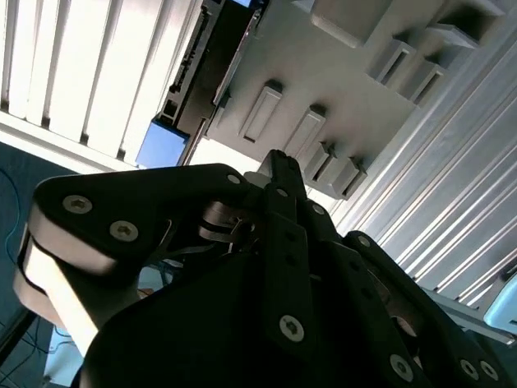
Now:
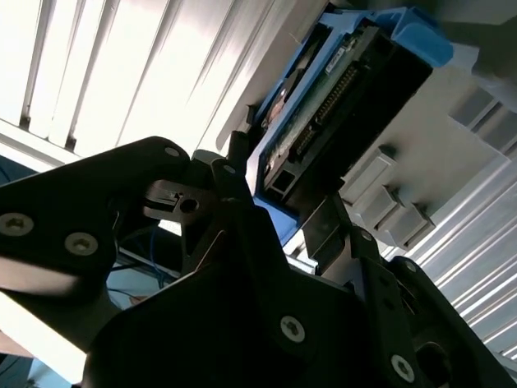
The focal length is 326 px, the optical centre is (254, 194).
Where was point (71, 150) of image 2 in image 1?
[47, 128]
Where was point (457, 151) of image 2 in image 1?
[379, 106]
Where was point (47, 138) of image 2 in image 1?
[25, 118]
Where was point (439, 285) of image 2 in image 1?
[389, 236]
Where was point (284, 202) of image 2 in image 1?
[178, 125]
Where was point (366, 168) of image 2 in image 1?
[301, 125]
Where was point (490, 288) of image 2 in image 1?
[436, 236]
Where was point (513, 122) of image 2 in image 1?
[418, 74]
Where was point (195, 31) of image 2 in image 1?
[139, 15]
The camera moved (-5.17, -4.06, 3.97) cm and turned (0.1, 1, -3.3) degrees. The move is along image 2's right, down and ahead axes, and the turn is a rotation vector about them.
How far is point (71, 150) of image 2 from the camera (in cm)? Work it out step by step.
Same point in image 1: (47, 128)
Lens distortion: small
Corrected for the turn = (47, 128) rotated by (-0.1, -1, 3.3) degrees = (43, 116)
Disparity in y = 116 - 150 = -34 px
Pixels from centre = 116 - 194 = -78 px
Depth = (focal length * move down - pixels from centre * move ahead) / disparity = (326 * (-4.06) - (-78) * 3.97) / (-34) = (-1323.56 - (-309.66)) / (-34) = -1013.9 / (-34) = 29.8 cm
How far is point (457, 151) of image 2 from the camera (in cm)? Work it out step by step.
Same point in image 1: (379, 106)
Lens distortion: small
Corrected for the turn = (379, 106) rotated by (-0.1, -1, 3.3) degrees = (377, 114)
Disparity in x = 377 - 457 = -80 px
Pixels from centre = 377 - 254 = 123 px
Depth = (focal length * move right - pixels from centre * move ahead) / disparity = (326 * (-5.17) - 123 * 3.97) / (-80) = (-1685.42 - 488.31) / (-80) = -2173.73 / (-80) = 27.2 cm
